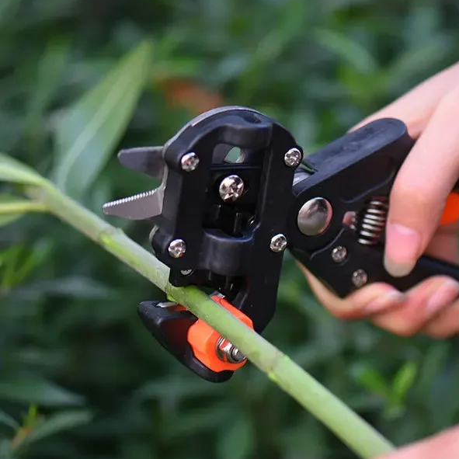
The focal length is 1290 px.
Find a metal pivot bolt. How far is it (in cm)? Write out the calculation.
Position in the image: (314, 217)
Edge pixels: (304, 234), (325, 199)
Span in pixels = √((325 − 304)² + (234 − 199)²) = 41 px
Physical span ≈ 1.7 cm
Distance = focal length × physical span ÷ span in pixels = 1290 × 1.7 ÷ 41 = 53.5 cm
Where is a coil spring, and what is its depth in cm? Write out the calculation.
Position in the image: (372, 220)
Edge pixels: (363, 244), (380, 196)
Span in pixels = √((380 − 363)² + (244 − 196)²) = 51 px
Physical span ≈ 2.2 cm
Distance = focal length × physical span ÷ span in pixels = 1290 × 2.2 ÷ 51 = 55.6 cm
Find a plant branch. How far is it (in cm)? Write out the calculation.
Position in the image: (217, 318)
Edge pixels: (28, 169), (385, 452)
Span in pixels = √((385 − 28)² + (452 − 169)²) = 456 px
Physical span ≈ 16.0 cm
Distance = focal length × physical span ÷ span in pixels = 1290 × 16.0 ÷ 456 = 45.3 cm
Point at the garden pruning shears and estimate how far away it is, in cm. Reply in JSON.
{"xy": [301, 215], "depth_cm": 51.9}
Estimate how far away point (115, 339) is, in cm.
74.0
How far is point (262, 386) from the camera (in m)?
0.67
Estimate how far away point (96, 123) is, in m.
0.61
